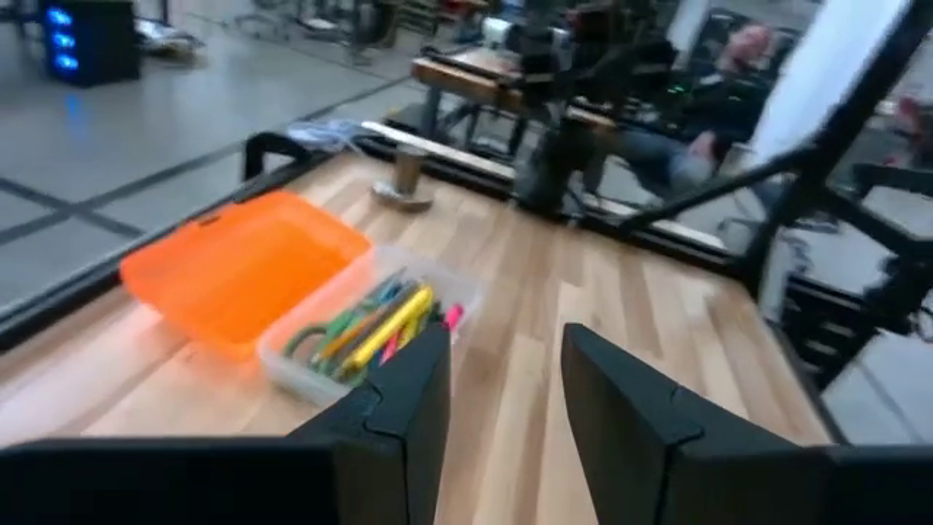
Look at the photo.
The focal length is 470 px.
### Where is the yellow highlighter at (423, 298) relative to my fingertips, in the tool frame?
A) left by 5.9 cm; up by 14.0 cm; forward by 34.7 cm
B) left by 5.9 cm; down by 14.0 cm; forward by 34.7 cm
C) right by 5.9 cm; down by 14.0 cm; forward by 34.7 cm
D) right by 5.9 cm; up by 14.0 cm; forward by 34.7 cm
B

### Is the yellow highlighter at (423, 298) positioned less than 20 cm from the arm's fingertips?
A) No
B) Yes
A

